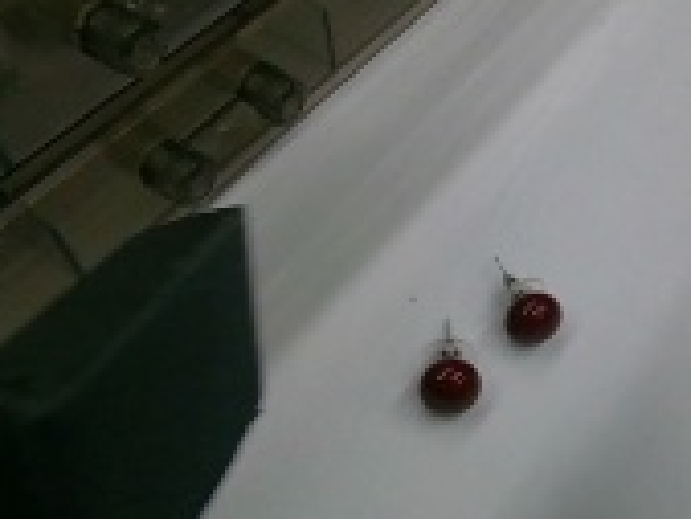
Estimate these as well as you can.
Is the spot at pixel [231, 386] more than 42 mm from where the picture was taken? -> yes
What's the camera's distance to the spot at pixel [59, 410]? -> 67 mm
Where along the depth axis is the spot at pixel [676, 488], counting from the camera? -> 156 mm
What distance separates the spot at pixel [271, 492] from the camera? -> 166 mm
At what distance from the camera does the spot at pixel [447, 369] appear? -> 166 mm
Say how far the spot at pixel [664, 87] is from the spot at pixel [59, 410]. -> 178 mm
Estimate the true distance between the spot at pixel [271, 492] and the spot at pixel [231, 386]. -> 78 mm
